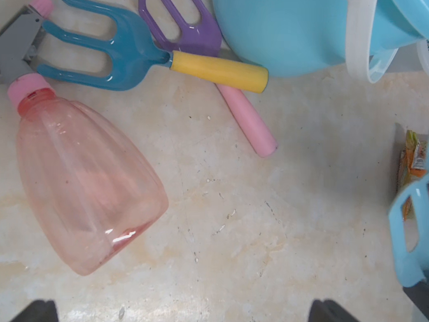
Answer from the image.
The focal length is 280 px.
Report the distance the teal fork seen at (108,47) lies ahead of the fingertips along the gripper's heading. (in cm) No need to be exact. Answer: That'd be 20 cm.
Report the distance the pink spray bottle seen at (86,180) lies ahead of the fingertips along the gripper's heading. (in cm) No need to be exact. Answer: That'd be 8 cm.
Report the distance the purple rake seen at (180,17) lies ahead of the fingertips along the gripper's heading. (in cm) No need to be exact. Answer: That'd be 25 cm.
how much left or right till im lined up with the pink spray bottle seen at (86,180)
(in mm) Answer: Roughly 55 mm left for the pink spray bottle seen at (86,180).
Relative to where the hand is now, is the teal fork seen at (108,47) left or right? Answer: It's left for the teal fork seen at (108,47).
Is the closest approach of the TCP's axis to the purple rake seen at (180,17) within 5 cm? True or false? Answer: False
